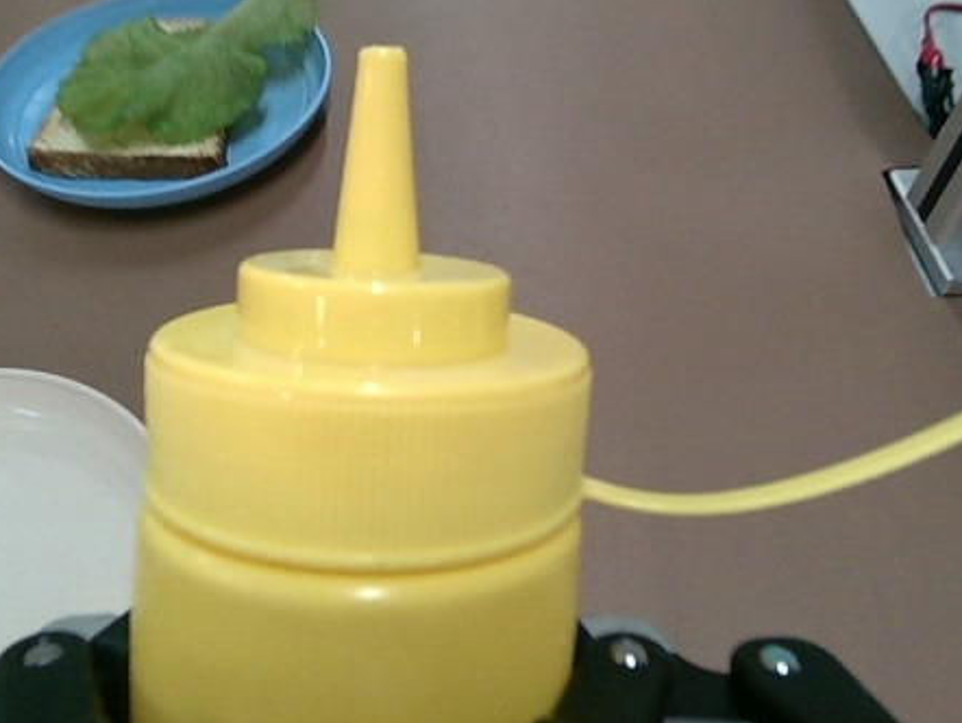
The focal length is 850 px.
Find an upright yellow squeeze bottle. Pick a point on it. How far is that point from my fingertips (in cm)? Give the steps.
Where the fingertips would meet: pixel (374, 572), depth ≈ 16.4 cm
Upright yellow squeeze bottle: pixel (362, 501), depth ≈ 9.4 cm
Forward = object depth - fingertip depth = 9.4 - 16.4 = -7.0 cm
Right of the fingertips ≈ 0.3 cm
Down from the fingertips ≈ -3.3 cm
Straight-line distance = √(forward² + right² + down²) = √((-7.0)² + 0.3² + (-3.3)²) = 7.7 cm
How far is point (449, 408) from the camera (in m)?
0.10
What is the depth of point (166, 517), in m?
0.10
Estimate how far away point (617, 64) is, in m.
0.52
